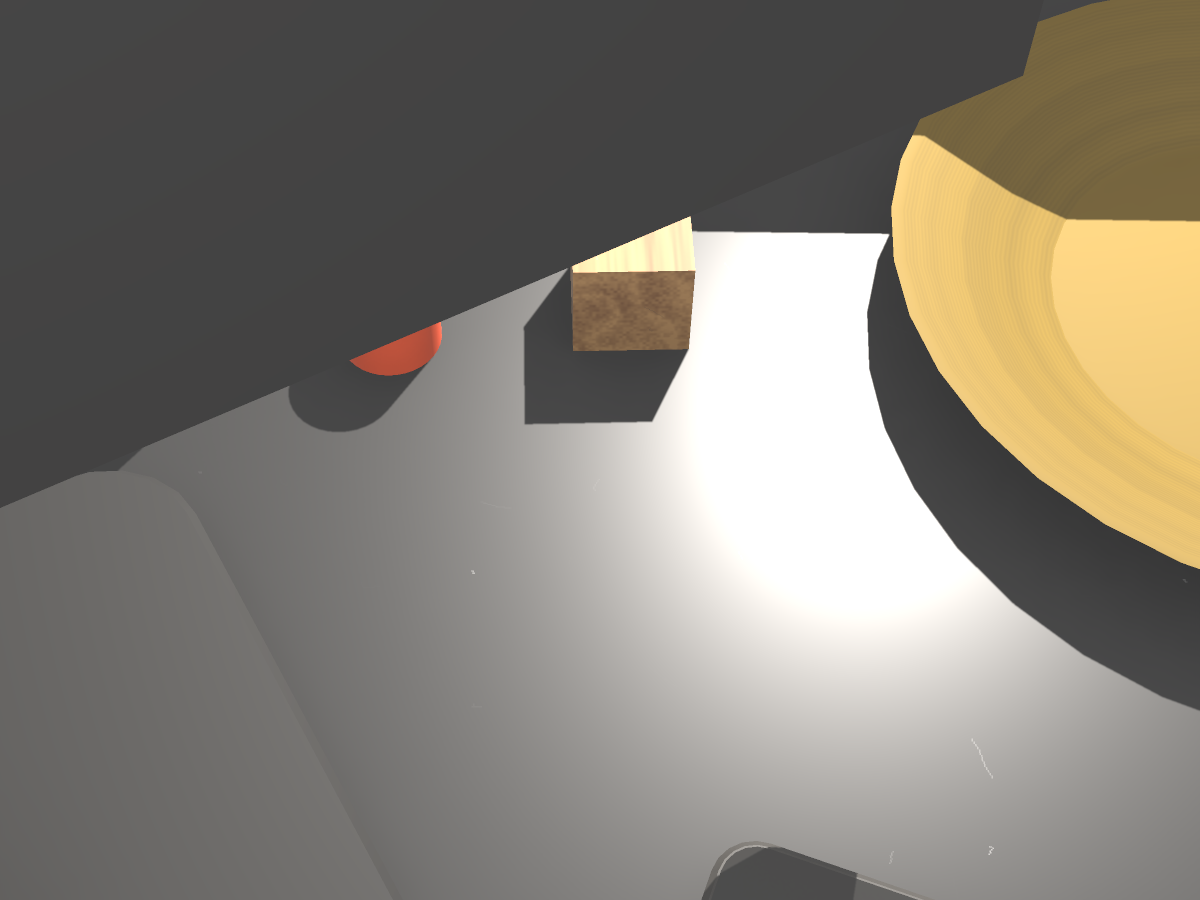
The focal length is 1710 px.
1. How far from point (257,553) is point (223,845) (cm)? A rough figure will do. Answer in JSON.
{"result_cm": 8}
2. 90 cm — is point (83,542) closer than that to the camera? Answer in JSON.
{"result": true}
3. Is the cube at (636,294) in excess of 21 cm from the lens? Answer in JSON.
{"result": true}
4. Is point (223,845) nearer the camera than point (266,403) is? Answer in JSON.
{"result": true}
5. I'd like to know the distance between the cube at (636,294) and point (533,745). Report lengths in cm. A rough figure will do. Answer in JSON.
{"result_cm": 12}
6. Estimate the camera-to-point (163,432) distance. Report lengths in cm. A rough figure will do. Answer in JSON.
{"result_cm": 28}
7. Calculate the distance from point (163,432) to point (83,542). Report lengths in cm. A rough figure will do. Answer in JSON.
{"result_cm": 13}
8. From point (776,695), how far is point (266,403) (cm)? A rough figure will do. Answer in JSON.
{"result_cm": 15}
